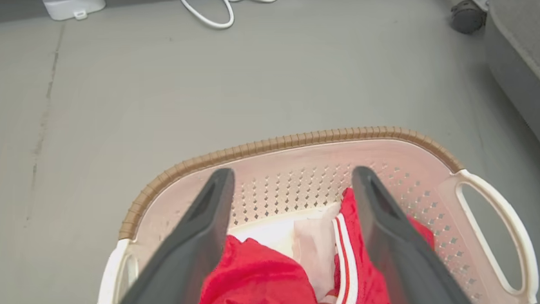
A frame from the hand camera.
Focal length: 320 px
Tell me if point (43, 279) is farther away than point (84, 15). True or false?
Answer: False
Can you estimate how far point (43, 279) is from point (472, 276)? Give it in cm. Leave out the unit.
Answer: 44.8
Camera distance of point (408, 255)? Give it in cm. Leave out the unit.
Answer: 6.1
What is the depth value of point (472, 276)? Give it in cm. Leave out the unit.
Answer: 25.5
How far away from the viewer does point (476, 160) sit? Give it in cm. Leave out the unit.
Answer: 44.8
